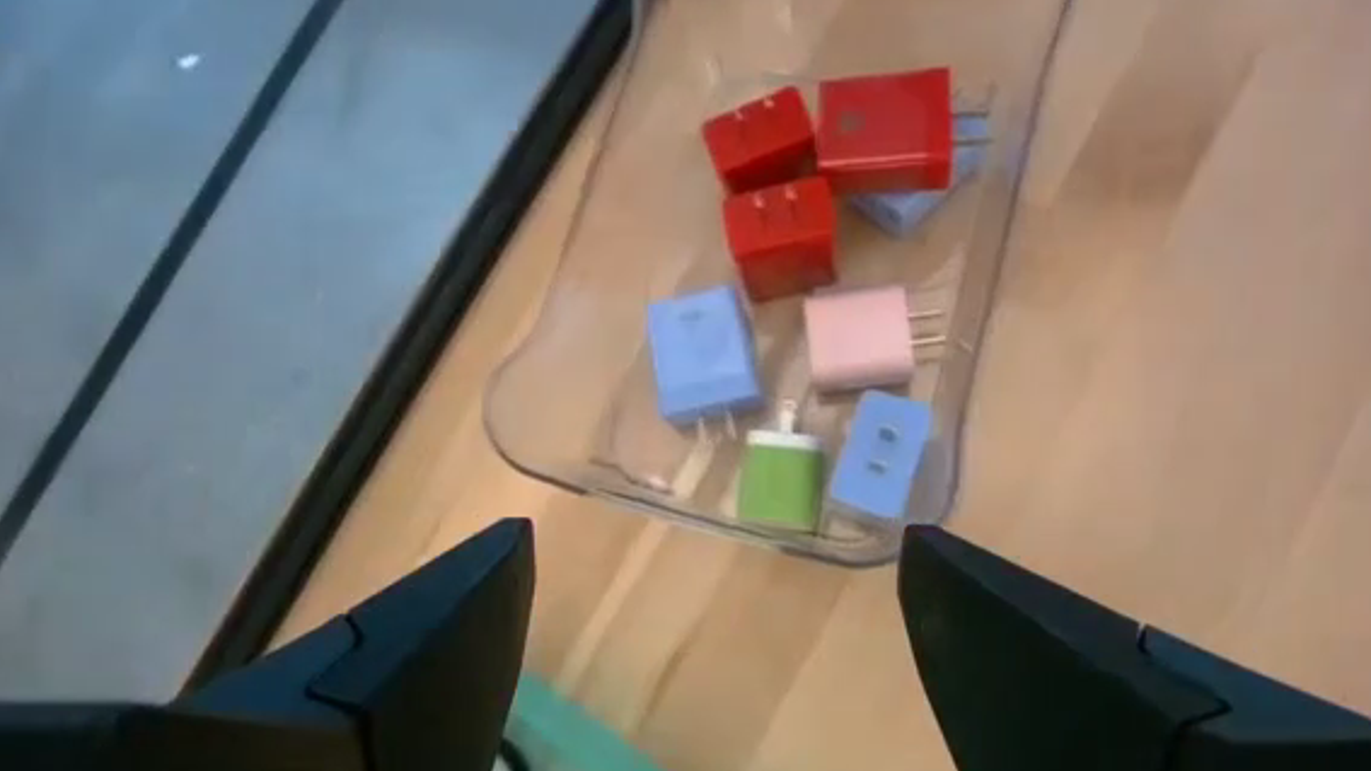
1. Assess: is the red plug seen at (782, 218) narrow enough for a finger spread of 30 millimetres?
no
2. How do I get the red plug seen at (782, 218) to the location of the red block seen at (888, 122)? Answer in camera directions: left/right, up/down, forward/back. (Unit: millimeters)
45 millimetres to the right, 41 millimetres up and 2 millimetres back
3. Is the red block seen at (888, 122) narrow enough to fit between gripper fingers that open to 100 millimetres?
yes
